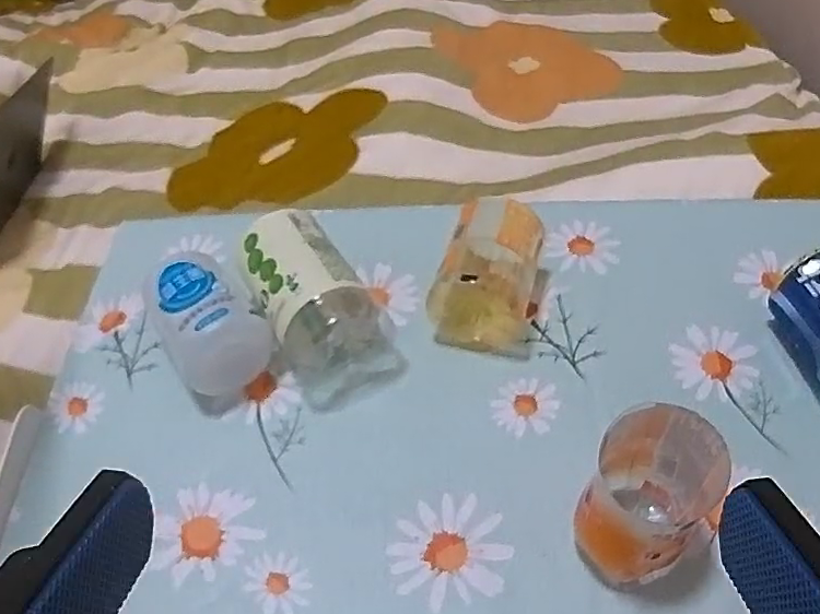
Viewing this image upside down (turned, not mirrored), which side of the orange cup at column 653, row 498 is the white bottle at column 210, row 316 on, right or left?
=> right
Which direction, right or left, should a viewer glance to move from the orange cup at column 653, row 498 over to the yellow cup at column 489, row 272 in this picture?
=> left
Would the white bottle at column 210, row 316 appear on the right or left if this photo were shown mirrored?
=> right
